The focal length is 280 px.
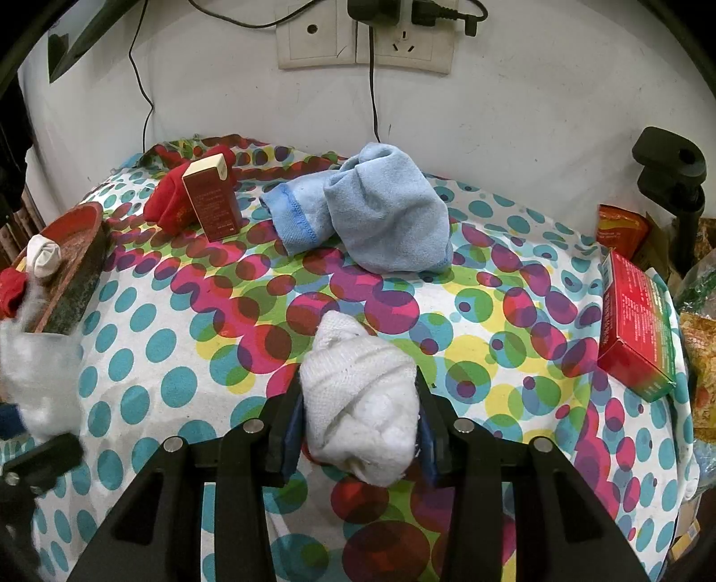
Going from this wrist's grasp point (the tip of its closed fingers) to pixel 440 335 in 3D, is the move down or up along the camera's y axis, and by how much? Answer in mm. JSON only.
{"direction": "up", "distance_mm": 20}

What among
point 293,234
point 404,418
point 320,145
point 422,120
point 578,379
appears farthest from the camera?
point 320,145

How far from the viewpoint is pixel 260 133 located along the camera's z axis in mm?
269

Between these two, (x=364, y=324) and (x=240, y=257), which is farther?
(x=240, y=257)

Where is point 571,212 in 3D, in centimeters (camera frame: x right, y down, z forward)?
(22.5, -9.6, 21.3)

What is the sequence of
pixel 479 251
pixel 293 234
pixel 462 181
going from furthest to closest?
pixel 462 181 → pixel 479 251 → pixel 293 234

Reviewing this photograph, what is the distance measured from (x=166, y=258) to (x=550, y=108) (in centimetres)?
35.7

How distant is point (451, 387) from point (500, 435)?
0.035 m

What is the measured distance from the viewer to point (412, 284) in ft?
0.544

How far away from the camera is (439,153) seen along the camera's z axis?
0.759 feet

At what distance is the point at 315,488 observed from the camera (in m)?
0.096

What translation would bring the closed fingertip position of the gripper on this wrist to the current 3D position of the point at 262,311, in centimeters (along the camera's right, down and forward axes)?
(-5.6, -3.2, 2.4)

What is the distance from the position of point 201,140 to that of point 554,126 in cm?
41.4

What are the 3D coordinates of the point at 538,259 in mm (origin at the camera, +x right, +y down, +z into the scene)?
(143, -36, 182)

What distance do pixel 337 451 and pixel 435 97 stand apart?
10.59 inches

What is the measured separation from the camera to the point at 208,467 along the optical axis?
62 millimetres

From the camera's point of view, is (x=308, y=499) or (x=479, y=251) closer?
(x=308, y=499)

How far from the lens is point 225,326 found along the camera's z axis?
0.146 metres

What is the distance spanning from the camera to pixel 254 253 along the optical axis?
0.606ft

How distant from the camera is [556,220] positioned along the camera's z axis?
0.738 feet

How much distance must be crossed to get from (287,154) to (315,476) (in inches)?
11.89

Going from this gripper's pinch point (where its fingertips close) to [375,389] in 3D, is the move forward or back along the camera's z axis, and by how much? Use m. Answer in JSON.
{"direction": "back", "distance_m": 0.039}

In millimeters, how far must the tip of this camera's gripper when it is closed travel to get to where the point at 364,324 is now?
32

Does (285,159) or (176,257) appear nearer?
(176,257)

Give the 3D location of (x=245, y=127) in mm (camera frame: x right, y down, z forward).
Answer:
(-137, -216, 266)

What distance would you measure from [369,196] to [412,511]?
0.147m

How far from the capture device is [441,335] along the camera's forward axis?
0.469 ft
